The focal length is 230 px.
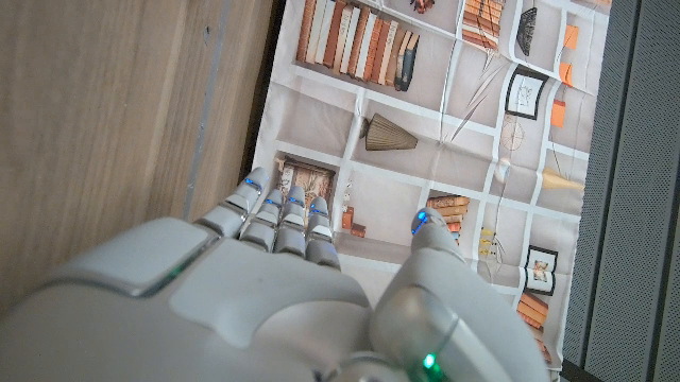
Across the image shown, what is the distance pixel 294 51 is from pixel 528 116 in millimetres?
585

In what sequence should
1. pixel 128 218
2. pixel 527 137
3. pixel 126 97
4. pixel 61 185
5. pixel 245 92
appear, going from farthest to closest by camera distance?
1. pixel 527 137
2. pixel 245 92
3. pixel 128 218
4. pixel 126 97
5. pixel 61 185

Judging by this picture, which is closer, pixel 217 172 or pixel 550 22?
pixel 217 172

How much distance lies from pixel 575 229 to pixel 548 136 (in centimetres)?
24.3

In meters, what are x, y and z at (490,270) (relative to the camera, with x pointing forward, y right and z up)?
(0.578, 0.380, -0.167)

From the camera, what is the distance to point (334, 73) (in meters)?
0.497

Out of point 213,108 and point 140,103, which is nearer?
point 140,103

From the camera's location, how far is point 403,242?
53.9 cm

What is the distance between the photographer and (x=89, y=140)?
0.415 feet

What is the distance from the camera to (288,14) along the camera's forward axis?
1.546 feet

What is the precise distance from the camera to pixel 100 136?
5.23 inches

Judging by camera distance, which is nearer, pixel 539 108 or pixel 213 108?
pixel 213 108

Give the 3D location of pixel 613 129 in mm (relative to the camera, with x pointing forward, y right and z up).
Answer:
(1092, 1289, 286)

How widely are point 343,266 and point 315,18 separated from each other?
48.4cm

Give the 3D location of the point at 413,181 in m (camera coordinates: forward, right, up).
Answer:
(0.549, 0.183, 0.032)

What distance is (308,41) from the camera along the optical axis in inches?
19.04

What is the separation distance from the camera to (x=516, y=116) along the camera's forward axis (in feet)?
1.921

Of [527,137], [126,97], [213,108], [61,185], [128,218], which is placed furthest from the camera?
[527,137]

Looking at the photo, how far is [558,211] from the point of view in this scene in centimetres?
61.5

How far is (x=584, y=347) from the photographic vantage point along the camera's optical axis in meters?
1.083

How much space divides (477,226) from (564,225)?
0.258 metres

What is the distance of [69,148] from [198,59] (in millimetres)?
148

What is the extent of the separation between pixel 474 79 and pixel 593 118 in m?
0.371
